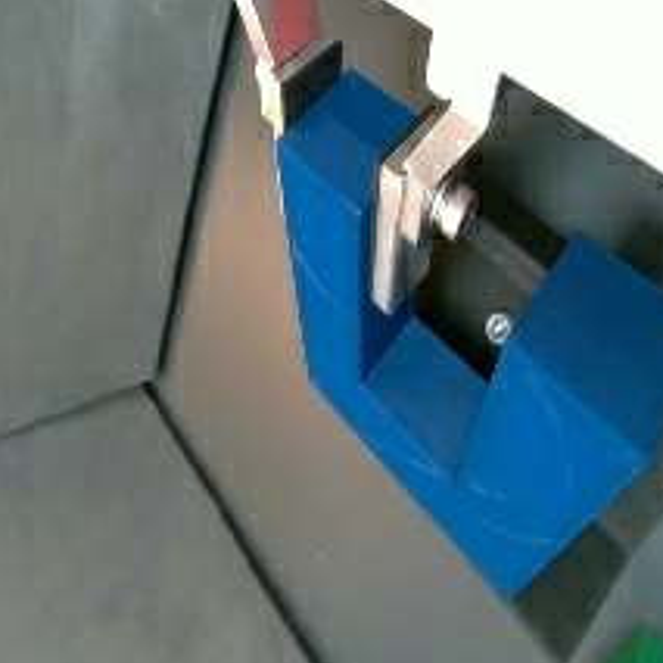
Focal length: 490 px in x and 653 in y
point-to-point distance pixel 493,558–pixel 306,639 (cm) ... 18.3
point-to-point distance pixel 592,627–pixel 135,210 (cm) ... 29.8
point-to-point distance pixel 505,599–pixel 26,235 (cm) ... 32.3
deeper object, pixel 306,639 vs pixel 493,558 ... pixel 306,639
